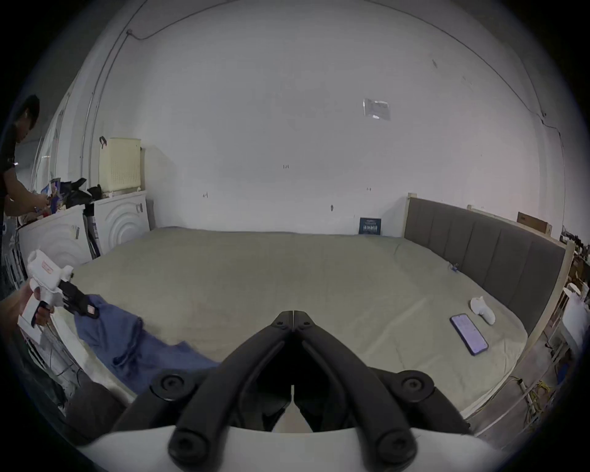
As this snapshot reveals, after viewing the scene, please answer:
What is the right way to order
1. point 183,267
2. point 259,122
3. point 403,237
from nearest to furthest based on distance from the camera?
point 183,267 < point 259,122 < point 403,237

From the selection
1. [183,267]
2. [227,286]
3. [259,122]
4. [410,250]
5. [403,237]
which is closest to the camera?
[227,286]

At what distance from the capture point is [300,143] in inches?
43.54

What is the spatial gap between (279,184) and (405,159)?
3.242 ft

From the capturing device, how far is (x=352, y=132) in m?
1.06

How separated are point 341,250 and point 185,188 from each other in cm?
128.6

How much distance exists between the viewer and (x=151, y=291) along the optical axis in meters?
0.45

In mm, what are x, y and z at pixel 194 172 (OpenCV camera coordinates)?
(-797, -511, 1186)

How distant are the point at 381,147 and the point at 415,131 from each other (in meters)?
0.38

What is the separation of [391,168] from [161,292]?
1511 mm

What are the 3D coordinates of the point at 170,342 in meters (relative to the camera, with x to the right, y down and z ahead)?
(-0.297, 0.252, 0.294)

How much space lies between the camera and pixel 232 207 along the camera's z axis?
1255mm

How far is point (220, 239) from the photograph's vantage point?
1.05 m

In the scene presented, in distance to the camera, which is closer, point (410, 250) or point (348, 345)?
point (348, 345)

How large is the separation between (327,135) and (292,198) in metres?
0.53

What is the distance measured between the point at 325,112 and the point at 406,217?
97.1cm

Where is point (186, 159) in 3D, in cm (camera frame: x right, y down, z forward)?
(-88.1, -62.9, 115.5)

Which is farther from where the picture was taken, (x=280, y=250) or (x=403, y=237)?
(x=403, y=237)

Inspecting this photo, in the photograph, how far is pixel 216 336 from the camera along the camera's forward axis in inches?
13.59

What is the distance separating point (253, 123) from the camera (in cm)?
107.1

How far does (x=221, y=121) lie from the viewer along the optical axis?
3.499ft

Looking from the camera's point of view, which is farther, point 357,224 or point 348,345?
point 357,224

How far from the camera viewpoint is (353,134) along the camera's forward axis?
1062mm
